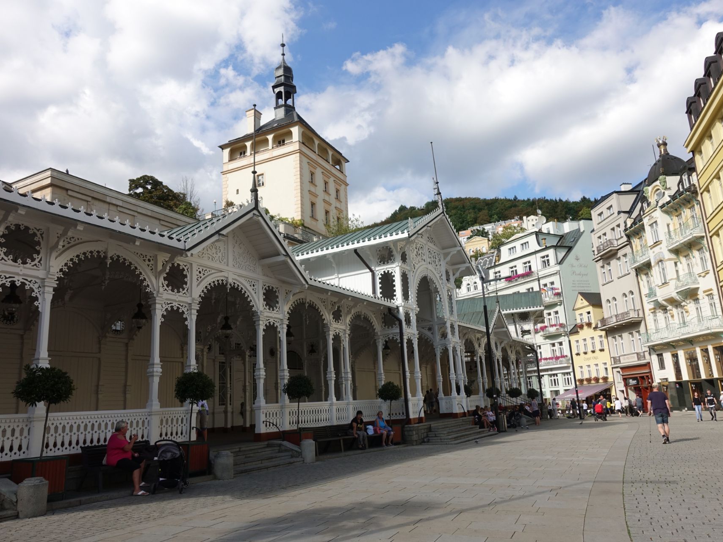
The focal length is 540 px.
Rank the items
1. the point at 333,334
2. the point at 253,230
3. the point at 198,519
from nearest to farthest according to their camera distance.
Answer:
the point at 198,519 → the point at 253,230 → the point at 333,334

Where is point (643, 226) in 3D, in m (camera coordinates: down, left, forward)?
(-3.30, -20.77, 39.53)

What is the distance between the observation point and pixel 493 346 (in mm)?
33188

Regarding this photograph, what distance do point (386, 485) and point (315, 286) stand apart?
25.6 feet

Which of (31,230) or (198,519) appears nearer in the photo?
(198,519)

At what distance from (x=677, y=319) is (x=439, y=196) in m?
21.8

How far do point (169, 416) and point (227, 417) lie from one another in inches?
342

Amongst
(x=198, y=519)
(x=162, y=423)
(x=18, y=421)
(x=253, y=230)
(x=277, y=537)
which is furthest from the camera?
(x=253, y=230)

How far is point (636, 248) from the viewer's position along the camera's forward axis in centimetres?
4105

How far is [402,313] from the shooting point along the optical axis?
2141cm

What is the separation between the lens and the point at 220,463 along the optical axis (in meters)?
11.5

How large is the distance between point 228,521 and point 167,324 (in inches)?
446

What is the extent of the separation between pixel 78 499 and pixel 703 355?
3668cm

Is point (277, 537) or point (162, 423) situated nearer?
point (277, 537)

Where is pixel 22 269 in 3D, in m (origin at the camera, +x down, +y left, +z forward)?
(-0.03, 6.08, 9.85)

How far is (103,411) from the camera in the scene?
35.8ft

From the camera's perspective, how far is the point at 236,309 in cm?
1757

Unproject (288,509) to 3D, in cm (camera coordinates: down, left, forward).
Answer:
(344, 106, 784)

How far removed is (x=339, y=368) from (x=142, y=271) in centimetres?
1384

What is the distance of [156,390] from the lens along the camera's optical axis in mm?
11803

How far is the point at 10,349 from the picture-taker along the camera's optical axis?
520 inches

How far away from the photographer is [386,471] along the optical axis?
11.9 m

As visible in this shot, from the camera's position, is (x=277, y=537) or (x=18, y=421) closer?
(x=277, y=537)
